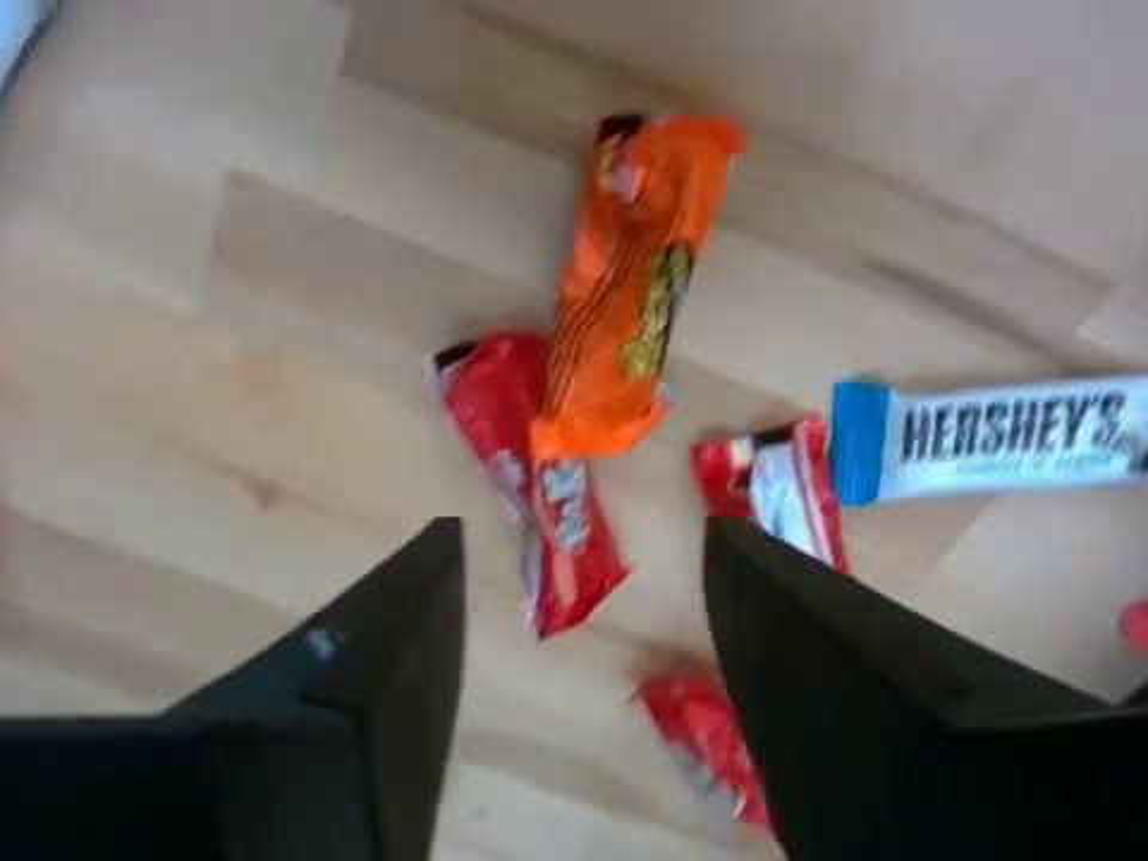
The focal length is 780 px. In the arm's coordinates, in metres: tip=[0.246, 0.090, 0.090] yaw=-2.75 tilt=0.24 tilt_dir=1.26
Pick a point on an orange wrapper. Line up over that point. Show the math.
Orange wrapper: at (632, 288)
Where the gripper would land: (633, 340)
Gap right in the picture ≈ -0.001 m
Gap up in the picture ≈ 0.010 m
Picture right, in the arm's axes = (cos(yaw), sin(yaw)) = (cos(-2.75), sin(-2.75)) = (-0.924, -0.382)
Picture up, in the arm's axes = (-sin(yaw), cos(yaw)) = (0.382, -0.924)
Move = gap right · picture right + gap up · picture up = -0.001 · (-0.924, -0.382) + 0.010 · (0.382, -0.924) = (0.005, -0.009) m
Target = tip + move = (0.246, 0.090) + (0.005, -0.009) = (0.251, 0.081) m
Distance to move = √(0.005² + (-0.009)²) = 0.010 m
Already lined up (within 0.02 m)? 0.010 < 0.02, so yes
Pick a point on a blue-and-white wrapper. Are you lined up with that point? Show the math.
Blue-and-white wrapper: at (1039, 431)
Where the gripper would land: (633, 340)
Gap right in the picture ≈ 0.101 m
Gap up in the picture ≈ -0.027 m
Picture right, in the arm's axes = (cos(yaw), sin(yaw)) = (cos(-2.75), sin(-2.75)) = (-0.924, -0.382)
Picture up, in the arm's axes = (-sin(yaw), cos(yaw)) = (0.382, -0.924)
Move = gap right · picture right + gap up · picture up = 0.101 · (-0.924, -0.382) + (-0.027) · (0.382, -0.924) = (-0.104, -0.014) m
Target = tip + move = (0.246, 0.090) + (-0.104, -0.014) = (0.142, 0.076) m
Distance to move = √((-0.104)² + (-0.014)²) = 0.105 m
Lined up (within 0.02 m)? 0.105 ≥ 0.02, so no
